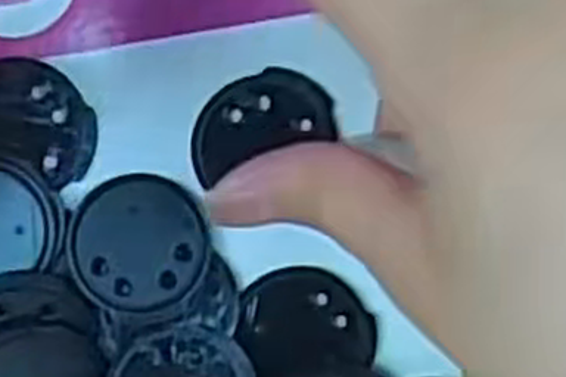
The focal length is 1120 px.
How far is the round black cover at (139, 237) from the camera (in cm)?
23.4
